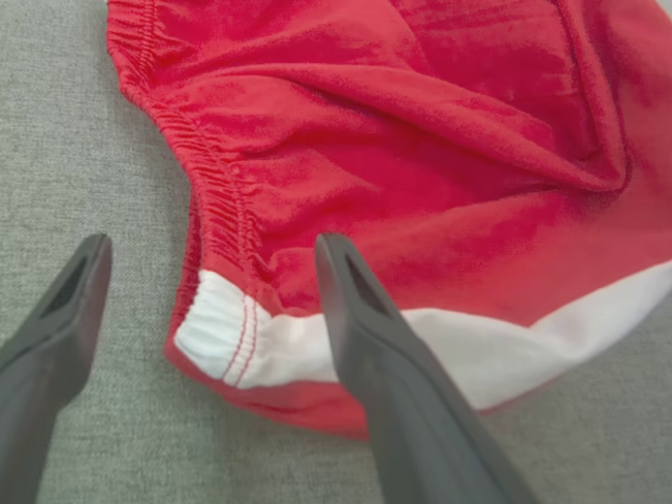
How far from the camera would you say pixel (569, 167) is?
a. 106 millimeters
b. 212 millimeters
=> b. 212 millimeters
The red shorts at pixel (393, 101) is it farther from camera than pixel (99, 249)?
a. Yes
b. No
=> a. Yes
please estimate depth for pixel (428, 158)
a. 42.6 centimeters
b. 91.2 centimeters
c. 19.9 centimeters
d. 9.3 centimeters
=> c. 19.9 centimeters
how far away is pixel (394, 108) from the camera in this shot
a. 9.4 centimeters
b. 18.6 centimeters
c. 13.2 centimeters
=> b. 18.6 centimeters
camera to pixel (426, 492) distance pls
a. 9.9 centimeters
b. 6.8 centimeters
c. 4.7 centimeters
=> b. 6.8 centimeters
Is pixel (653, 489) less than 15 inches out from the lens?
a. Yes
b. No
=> a. Yes
